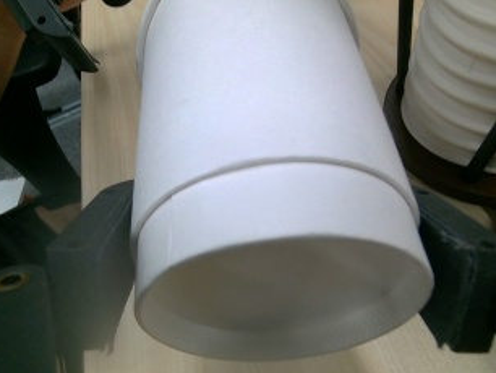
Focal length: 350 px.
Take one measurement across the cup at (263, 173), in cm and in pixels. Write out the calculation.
Physical span ~ 4.9 cm
Edges: (136, 173), (404, 173)
Span in pixels = 404 - 136 = 268 px
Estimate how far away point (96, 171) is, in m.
0.252
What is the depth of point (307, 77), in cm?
6.5
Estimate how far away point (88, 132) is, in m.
0.274
